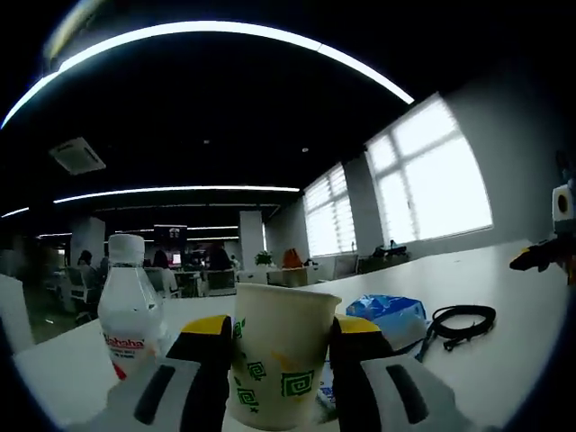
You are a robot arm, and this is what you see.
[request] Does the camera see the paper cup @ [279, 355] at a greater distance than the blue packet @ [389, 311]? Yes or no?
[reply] No.
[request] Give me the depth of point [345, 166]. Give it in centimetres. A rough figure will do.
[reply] Estimated at 348 cm.
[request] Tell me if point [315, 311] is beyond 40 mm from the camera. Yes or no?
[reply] Yes.
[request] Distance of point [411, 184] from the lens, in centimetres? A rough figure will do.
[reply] That's 214 cm.
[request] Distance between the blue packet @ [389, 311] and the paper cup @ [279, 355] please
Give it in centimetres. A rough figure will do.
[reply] My estimate is 18 cm.
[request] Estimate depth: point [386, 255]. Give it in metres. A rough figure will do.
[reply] It's 2.13 m away.
